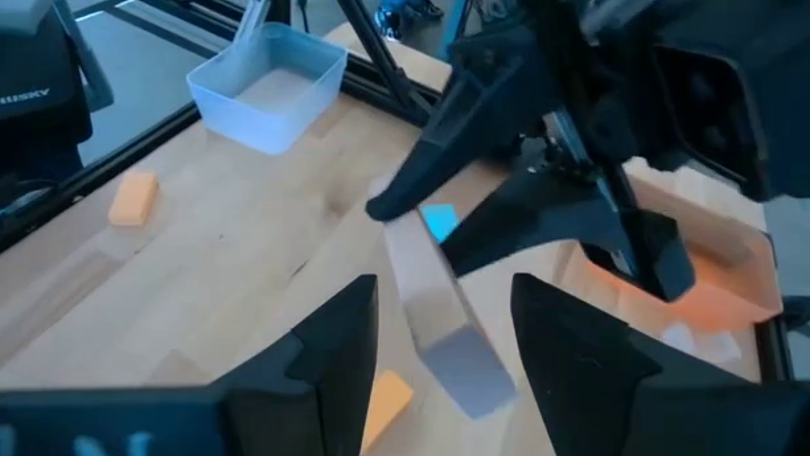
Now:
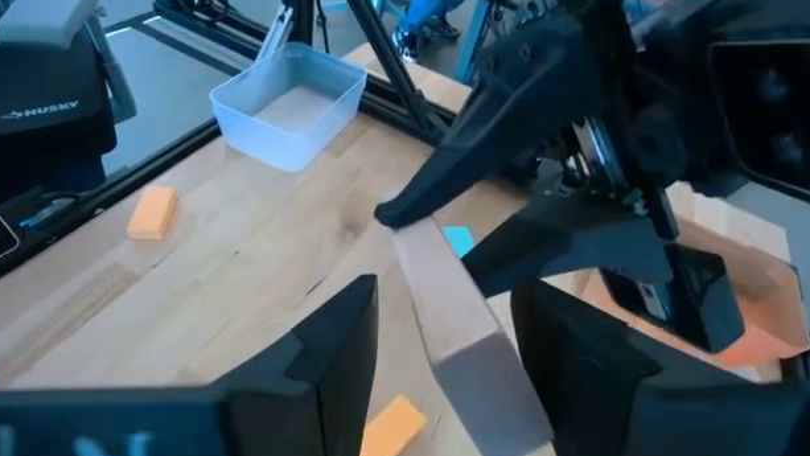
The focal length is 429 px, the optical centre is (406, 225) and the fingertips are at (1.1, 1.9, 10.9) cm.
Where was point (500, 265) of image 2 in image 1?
[478, 246]
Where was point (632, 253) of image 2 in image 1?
[597, 223]
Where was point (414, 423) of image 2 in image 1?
[403, 396]
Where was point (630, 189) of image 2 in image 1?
[593, 166]
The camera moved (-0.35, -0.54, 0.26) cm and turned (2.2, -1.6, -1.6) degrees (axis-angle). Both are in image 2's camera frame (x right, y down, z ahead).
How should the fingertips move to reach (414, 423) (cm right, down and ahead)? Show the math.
Match in image 1: (403, 396)
Lens distortion: small
With the camera's turn undone = (403, 396) rotated by (-2.2, 1.6, 1.6) degrees = (410, 415)
Parallax in y = 415 - 423 = -8 px, too small to triangulate
Estimated depth: about 33.5 cm
Right of the camera = (x - centre x) * depth / focal length = (414 - 406) * 33.5 / 429 = 0.6 cm
Down from the camera = (y - centre y) * depth / focal length = (423 - 225) * 33.5 / 429 = 15.5 cm
From the fingertips = (right, down, depth) - fingertips = (0.6, 15.5, 33.5) - (1.1, 1.9, 10.9) = (-0.5, 13.6, 22.6) cm
Would closing now pinch that exact spot? no
